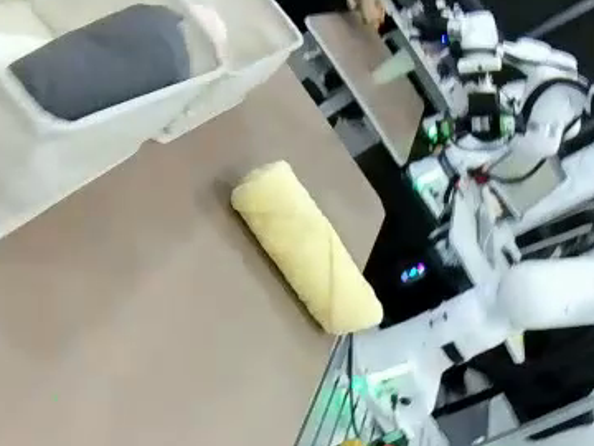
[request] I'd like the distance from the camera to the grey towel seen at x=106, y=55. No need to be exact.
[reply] 36 centimeters
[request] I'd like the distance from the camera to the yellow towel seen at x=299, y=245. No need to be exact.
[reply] 67 centimeters
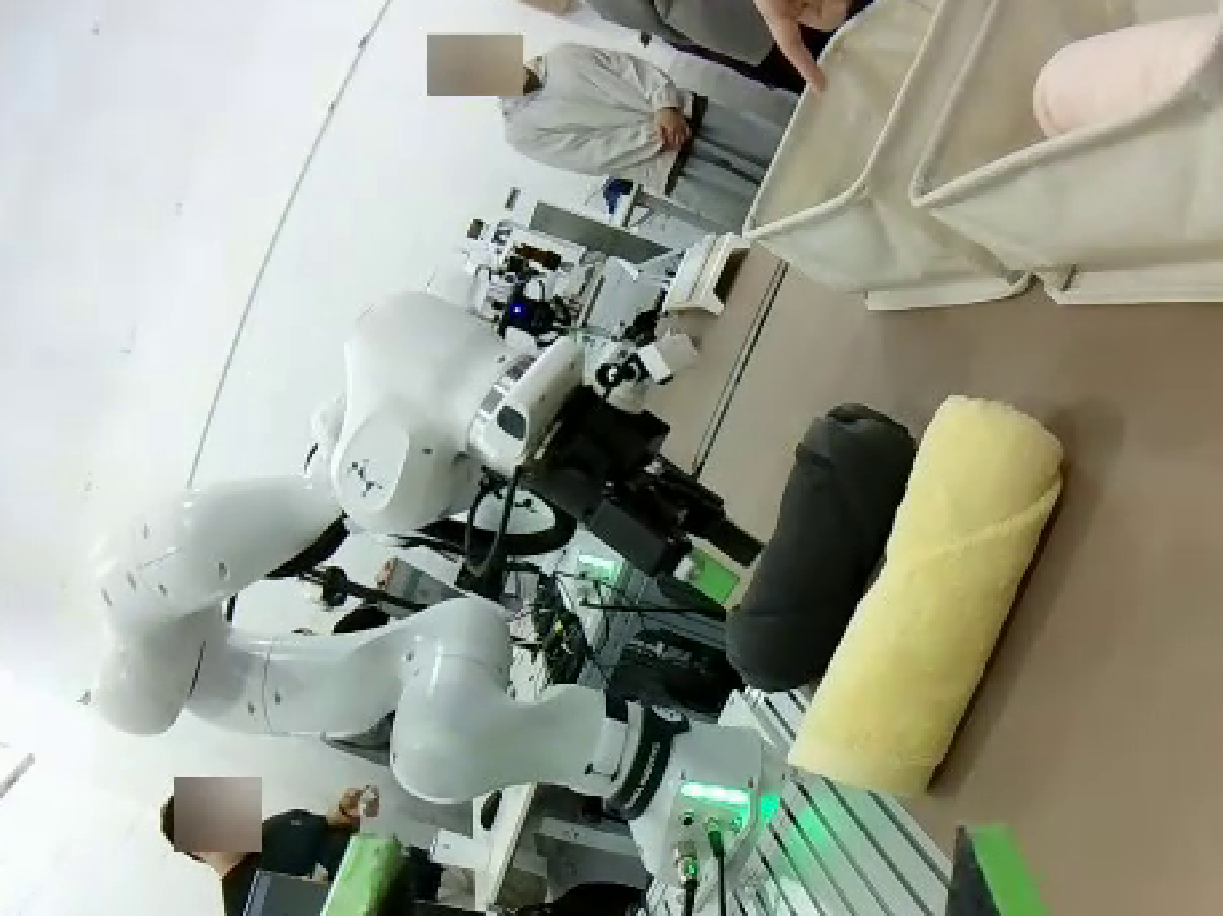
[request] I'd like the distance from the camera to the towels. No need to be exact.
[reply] 48 centimeters
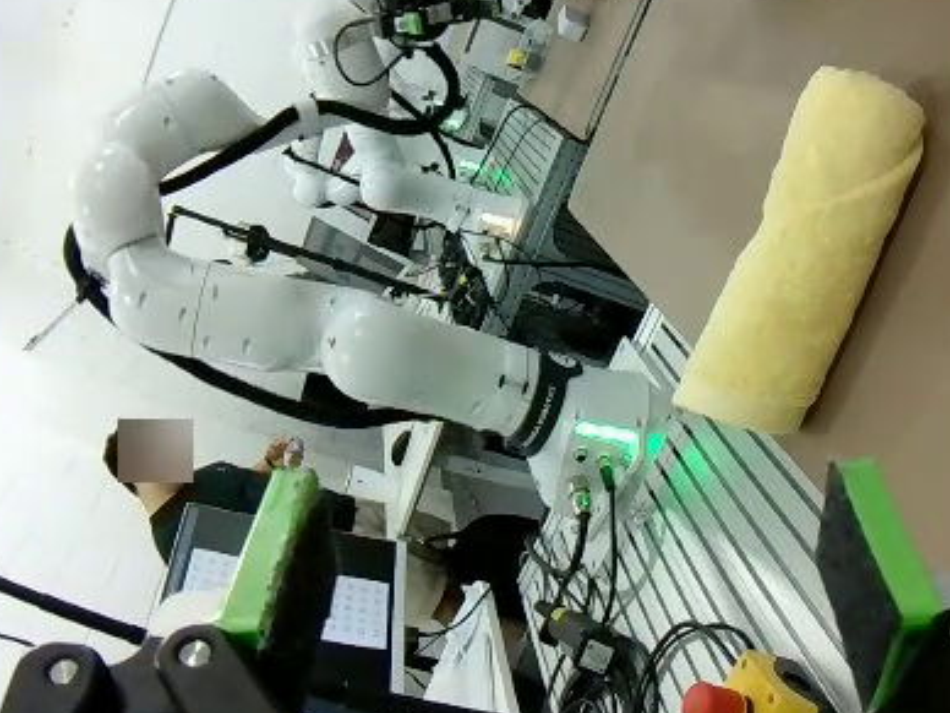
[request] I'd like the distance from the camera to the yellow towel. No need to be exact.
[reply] 48 centimeters
